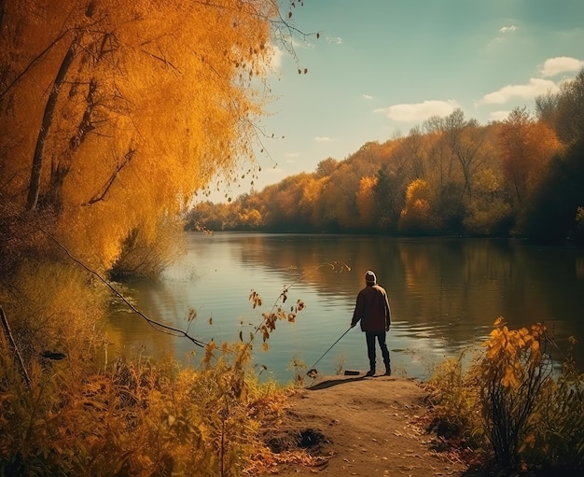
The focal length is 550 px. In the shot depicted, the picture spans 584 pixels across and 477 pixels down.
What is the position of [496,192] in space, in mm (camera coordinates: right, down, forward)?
(23965, -5350, 64812)

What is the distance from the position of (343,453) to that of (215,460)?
7.01ft

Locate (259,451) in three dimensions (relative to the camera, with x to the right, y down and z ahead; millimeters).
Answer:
(-344, 2274, 5922)

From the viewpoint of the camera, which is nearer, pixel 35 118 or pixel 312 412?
pixel 312 412

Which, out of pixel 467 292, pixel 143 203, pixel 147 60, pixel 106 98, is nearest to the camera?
pixel 147 60

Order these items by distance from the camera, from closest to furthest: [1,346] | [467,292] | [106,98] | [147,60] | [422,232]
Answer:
[1,346]
[147,60]
[106,98]
[467,292]
[422,232]

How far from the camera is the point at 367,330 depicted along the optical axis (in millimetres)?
10859

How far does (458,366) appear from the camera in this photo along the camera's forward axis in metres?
8.30

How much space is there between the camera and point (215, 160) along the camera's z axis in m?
11.3

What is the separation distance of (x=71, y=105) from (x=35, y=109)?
76 centimetres

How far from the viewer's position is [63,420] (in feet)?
14.3

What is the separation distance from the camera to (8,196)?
1041 cm

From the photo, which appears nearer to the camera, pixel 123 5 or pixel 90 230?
pixel 123 5

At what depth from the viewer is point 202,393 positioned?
6.54 m

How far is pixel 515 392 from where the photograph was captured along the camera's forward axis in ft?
19.4

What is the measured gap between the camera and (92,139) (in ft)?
38.3

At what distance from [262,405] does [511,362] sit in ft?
11.4

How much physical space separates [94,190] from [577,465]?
1042 cm

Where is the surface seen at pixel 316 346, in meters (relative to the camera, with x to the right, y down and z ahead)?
(0.73, 3.21, 16.41)

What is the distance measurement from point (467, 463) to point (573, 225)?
48934 mm

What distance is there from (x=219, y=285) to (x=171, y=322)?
32.5 feet

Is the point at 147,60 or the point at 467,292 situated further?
the point at 467,292

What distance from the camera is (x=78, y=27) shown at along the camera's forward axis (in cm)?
816
